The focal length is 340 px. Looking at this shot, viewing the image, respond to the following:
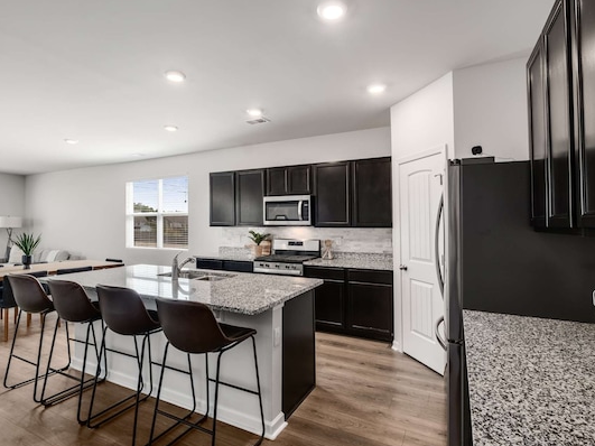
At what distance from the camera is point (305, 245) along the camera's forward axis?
472cm

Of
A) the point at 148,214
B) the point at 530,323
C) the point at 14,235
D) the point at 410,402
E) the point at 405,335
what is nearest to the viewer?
the point at 530,323

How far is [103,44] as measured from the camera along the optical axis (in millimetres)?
2301

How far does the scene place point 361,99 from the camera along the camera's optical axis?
334 centimetres

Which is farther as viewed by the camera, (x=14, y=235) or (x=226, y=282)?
(x=14, y=235)

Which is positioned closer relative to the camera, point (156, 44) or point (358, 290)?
point (156, 44)

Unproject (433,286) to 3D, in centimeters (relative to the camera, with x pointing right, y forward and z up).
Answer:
(124, 304, -57)

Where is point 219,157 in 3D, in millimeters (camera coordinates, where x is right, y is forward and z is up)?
(-1308, 5616, 1101)

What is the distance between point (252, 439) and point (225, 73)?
8.82 ft

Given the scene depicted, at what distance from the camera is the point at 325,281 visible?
402cm

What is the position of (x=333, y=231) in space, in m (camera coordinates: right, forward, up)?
(0.50, 4.62, -0.11)

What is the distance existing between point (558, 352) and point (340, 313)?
9.20ft

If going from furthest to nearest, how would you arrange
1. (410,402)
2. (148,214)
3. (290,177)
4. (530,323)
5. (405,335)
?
(148,214) → (290,177) → (405,335) → (410,402) → (530,323)

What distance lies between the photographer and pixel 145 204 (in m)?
6.56

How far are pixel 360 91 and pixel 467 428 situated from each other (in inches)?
107

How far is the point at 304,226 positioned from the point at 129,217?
155 inches

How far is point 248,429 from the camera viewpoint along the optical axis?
220 cm

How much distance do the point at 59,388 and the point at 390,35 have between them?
3705mm

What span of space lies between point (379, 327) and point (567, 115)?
2978mm

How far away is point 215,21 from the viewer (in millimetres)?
2054

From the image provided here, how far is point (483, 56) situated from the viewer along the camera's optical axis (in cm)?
248

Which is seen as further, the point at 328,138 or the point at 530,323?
the point at 328,138

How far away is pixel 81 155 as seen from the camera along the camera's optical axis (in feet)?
19.3
